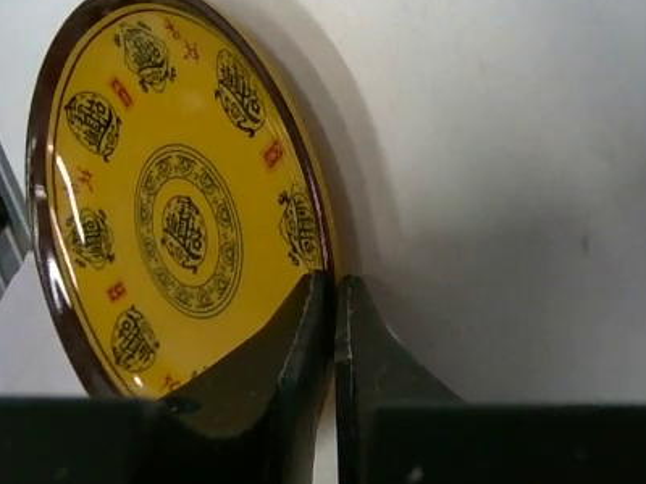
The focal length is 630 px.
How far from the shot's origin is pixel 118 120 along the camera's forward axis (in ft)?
0.633

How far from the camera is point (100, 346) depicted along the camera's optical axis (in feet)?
0.715

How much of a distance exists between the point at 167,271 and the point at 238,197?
42mm

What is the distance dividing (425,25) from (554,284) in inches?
2.41

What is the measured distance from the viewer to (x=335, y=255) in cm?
14.8

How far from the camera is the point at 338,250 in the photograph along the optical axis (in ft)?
0.535

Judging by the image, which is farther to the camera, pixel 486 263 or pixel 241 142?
pixel 241 142

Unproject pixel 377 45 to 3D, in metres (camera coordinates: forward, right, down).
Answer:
(0.143, 0.012, -0.045)

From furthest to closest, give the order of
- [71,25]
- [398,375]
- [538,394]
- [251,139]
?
1. [71,25]
2. [251,139]
3. [538,394]
4. [398,375]

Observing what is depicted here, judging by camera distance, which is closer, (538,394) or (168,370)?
(538,394)

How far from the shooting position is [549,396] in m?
0.131

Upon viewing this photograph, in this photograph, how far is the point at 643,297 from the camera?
11.4 cm

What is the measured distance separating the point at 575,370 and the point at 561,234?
0.028 metres

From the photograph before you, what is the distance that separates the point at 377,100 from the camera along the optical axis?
0.480ft

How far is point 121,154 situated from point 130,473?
0.576ft

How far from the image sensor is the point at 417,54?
0.448 feet

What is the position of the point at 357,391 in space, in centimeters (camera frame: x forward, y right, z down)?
(8.3, 0.5, 1.9)

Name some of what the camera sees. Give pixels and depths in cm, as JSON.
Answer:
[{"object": "yellow-patterned plate", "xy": [173, 194], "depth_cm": 18.5}]
